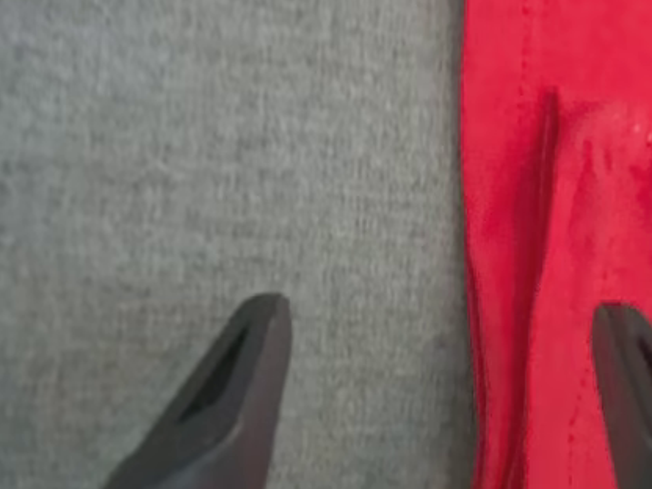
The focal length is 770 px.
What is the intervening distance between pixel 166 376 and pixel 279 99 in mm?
47

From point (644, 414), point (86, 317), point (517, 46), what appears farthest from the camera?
point (517, 46)

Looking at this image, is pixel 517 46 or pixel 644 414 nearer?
pixel 644 414

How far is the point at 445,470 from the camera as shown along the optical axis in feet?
0.437

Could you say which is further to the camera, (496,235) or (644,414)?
(496,235)

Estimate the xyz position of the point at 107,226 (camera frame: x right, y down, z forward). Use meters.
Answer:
(-0.032, -0.003, 0.117)

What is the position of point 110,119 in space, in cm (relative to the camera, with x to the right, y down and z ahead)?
(-3.1, -1.8, 11.8)

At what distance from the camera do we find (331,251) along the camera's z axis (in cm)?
12.7

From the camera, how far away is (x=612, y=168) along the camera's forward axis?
13.2 cm

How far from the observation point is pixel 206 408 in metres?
0.087

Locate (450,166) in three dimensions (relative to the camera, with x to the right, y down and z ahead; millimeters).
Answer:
(22, -14, 134)

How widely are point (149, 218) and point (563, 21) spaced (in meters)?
0.082

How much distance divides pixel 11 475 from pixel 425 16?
3.84 inches

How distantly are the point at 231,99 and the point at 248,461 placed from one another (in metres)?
0.059

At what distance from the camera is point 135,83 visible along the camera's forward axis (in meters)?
0.119

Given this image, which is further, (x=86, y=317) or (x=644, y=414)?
(x=86, y=317)

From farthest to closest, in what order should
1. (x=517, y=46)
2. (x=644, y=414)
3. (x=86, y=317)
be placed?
(x=517, y=46) > (x=86, y=317) > (x=644, y=414)

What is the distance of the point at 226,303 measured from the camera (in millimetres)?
122

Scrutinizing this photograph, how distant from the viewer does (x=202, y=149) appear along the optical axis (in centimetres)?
12.1

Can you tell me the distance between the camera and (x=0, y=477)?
11.2 cm

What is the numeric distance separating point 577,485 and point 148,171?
92 mm

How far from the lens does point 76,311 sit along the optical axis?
11.6 centimetres
